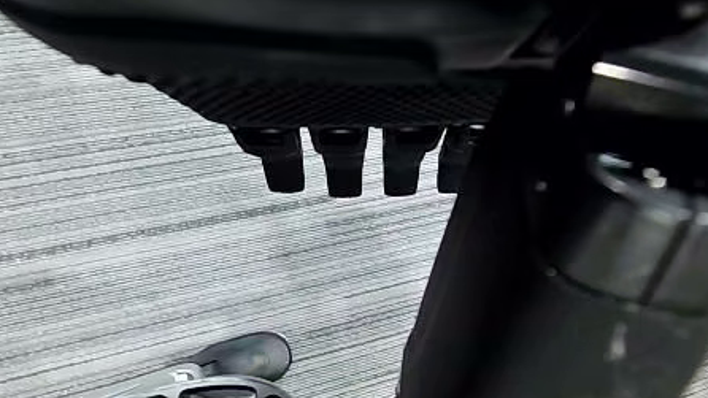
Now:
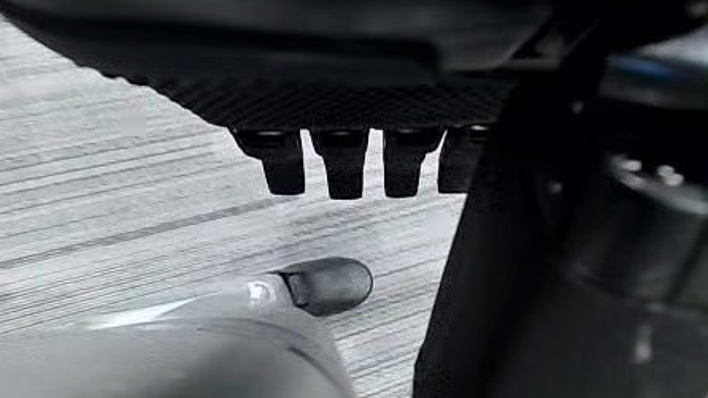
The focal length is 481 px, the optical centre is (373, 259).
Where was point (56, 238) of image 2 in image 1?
[98, 227]
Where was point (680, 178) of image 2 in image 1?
on the gripper
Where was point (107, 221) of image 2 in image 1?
[148, 212]
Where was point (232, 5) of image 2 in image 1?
on the gripper
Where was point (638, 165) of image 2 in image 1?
on the gripper
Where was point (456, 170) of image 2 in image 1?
on the gripper
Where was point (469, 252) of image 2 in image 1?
on the gripper
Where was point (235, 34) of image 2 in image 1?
on the gripper
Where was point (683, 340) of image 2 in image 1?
on the gripper
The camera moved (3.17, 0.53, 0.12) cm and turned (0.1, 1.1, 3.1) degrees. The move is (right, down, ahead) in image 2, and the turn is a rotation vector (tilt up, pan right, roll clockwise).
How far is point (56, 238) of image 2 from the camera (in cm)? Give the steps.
Same point in image 1: (98, 227)
Lens distortion: small
With the camera's turn undone = (98, 227) rotated by (-0.1, -1.1, -3.1) degrees = (84, 243)
Disparity in x = 84 − 56 = 28 px
Pixels from centre = 84 − 373 = -289 px
Depth = (focal length × move right − pixels from centre × move ahead) ÷ disparity = (481 × 3.17 − (-289) × 0.12) ÷ 28 = (1524.77 − (-34.68)) ÷ 28 = 1559.45 ÷ 28 = 55.7 cm
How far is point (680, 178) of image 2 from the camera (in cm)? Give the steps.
Same point in image 1: it moves with the camera, so can't triangulate
Estimated depth ≈ 4.3 cm
